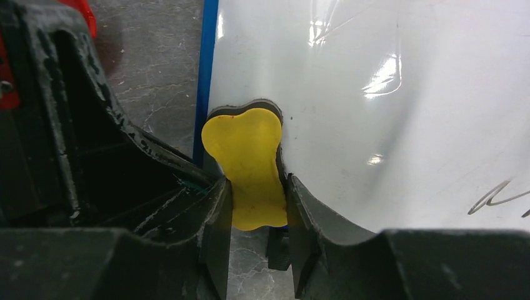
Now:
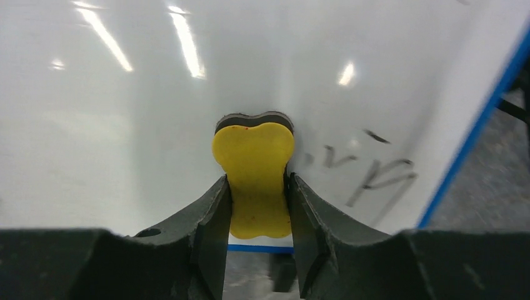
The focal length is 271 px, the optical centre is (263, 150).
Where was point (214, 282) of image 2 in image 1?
on the gripper
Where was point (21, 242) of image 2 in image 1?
on the gripper
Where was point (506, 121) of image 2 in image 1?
out of view
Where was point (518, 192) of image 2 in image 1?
out of view
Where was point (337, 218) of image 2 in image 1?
on the gripper
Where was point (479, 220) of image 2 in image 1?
out of view
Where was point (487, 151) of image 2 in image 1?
out of view
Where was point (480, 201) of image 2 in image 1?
out of view
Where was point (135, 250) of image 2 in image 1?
on the gripper
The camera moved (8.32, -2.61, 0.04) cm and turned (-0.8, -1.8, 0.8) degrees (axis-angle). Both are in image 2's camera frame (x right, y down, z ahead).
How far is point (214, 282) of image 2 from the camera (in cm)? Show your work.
Same point in image 1: it moves with the camera, so can't triangulate
Estimated depth ≈ 8.8 cm
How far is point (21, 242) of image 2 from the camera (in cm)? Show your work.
Same point in image 1: it moves with the camera, so can't triangulate
Estimated depth ≈ 3.3 cm
